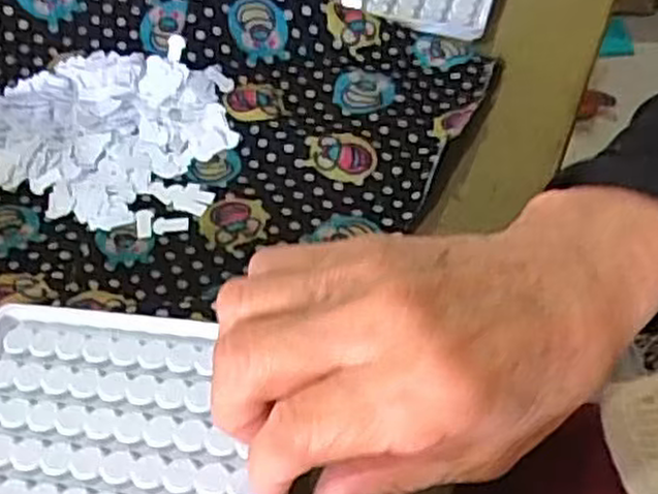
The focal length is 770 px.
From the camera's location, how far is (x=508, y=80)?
0.440m

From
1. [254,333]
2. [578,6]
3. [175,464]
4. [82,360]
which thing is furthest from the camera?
[578,6]

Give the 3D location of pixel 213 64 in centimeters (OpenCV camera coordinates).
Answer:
(-6.3, -9.8, 42.3)

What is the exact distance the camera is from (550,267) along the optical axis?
24.0 cm

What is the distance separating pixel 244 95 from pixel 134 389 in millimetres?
190

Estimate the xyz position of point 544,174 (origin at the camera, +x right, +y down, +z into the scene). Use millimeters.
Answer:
(106, -35, 399)

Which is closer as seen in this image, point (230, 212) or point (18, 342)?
point (18, 342)

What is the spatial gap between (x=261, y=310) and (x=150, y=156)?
0.631ft

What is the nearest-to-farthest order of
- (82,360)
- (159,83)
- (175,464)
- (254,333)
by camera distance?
(254,333) → (175,464) → (82,360) → (159,83)

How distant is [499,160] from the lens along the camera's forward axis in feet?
1.321

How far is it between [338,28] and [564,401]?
0.885ft

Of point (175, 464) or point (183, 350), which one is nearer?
point (175, 464)

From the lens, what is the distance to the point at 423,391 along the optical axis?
20.4cm

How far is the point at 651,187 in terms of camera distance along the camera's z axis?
26.2 cm

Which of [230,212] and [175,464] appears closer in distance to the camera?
[175,464]

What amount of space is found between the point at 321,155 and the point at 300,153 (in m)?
0.012

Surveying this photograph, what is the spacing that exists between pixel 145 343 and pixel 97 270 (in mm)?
67

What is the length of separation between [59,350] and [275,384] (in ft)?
0.395

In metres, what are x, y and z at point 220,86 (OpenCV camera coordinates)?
(-0.059, -0.086, 0.422)

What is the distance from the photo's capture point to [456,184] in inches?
15.34

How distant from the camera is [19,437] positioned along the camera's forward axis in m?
0.274

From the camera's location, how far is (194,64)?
425 millimetres

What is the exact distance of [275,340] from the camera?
220 millimetres
